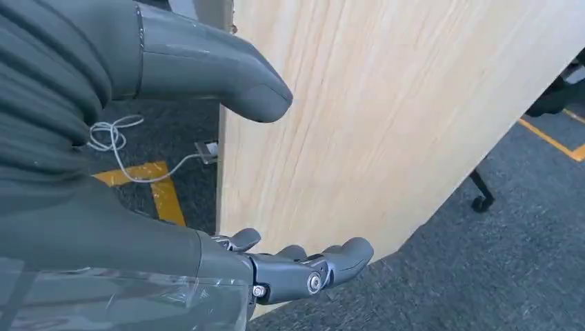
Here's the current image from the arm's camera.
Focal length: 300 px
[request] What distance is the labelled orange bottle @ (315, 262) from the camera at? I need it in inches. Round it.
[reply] Not found.
[request] Do you have the yellow floor marking in sight?
[reply] Yes.
